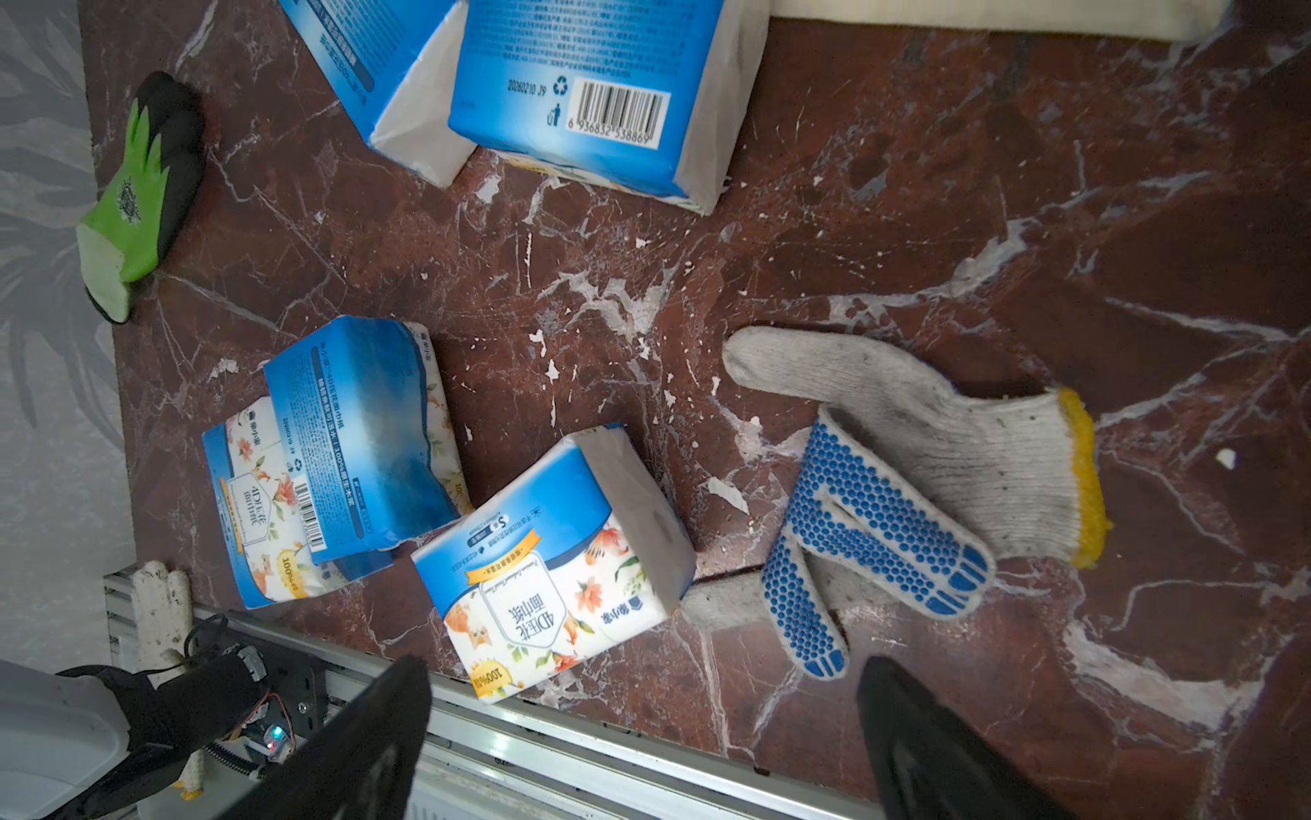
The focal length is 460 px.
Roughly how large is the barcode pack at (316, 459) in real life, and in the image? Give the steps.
Actual span ≈ 18.2 cm
Edges: (213, 485), (451, 426)
Apparent span = sqrt((451 - 213)^2 + (485 - 426)^2) = 245 px
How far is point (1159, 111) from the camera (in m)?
0.184
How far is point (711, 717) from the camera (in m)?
0.278
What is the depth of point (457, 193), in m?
0.322
